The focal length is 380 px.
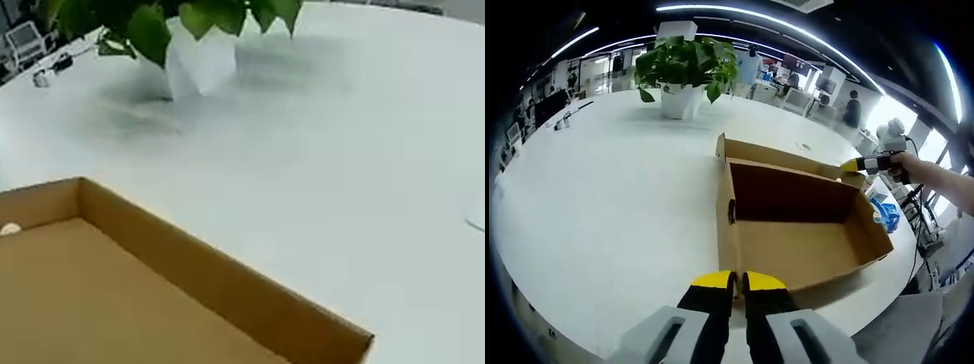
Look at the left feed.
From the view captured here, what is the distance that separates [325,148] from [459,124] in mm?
154

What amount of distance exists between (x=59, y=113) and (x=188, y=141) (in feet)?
1.287

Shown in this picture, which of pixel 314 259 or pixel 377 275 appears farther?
pixel 314 259

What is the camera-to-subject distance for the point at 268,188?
333 millimetres

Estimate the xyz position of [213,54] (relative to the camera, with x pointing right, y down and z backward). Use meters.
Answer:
(-0.043, -0.183, -0.514)

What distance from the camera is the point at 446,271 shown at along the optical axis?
223 millimetres

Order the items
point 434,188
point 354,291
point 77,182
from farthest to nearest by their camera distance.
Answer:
1. point 77,182
2. point 434,188
3. point 354,291

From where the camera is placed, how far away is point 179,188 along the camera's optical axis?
365 millimetres

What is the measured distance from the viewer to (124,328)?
202mm

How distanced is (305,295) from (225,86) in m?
0.376

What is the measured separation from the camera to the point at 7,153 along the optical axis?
23.75 inches

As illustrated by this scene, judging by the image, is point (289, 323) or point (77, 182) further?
point (77, 182)

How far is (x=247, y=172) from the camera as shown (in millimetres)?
358

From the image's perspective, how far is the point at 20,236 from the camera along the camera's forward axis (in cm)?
28.7

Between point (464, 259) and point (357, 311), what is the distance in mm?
89

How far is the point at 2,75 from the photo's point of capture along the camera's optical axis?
14.593ft

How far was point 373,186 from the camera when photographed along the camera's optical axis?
1.000 feet

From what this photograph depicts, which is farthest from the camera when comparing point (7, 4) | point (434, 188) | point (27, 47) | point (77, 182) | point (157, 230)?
point (7, 4)

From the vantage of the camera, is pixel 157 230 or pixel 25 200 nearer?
pixel 157 230

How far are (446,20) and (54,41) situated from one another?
5.023m

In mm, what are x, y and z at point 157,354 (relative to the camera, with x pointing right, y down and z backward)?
(-48, 92, -186)

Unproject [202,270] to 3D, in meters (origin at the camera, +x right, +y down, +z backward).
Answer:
(-0.025, 0.054, -0.228)

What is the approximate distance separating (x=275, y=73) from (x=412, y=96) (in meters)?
0.204
